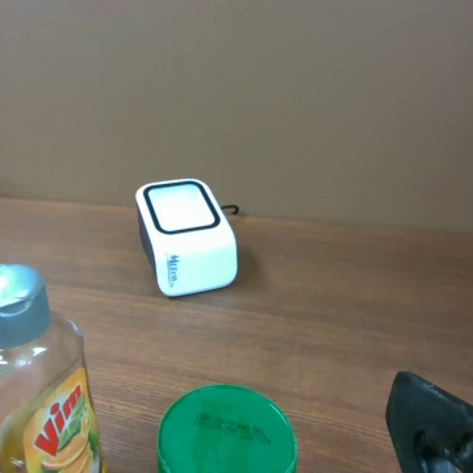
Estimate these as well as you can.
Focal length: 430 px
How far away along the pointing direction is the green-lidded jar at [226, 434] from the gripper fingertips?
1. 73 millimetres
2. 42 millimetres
1
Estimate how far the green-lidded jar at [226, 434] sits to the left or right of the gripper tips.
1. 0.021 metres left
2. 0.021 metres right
2
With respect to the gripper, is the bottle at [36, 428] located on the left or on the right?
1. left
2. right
1
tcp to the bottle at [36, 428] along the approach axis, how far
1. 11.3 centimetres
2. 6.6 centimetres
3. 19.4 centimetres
2
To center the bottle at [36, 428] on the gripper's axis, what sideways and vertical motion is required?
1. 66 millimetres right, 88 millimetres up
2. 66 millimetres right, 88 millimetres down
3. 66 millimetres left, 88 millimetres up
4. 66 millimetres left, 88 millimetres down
4
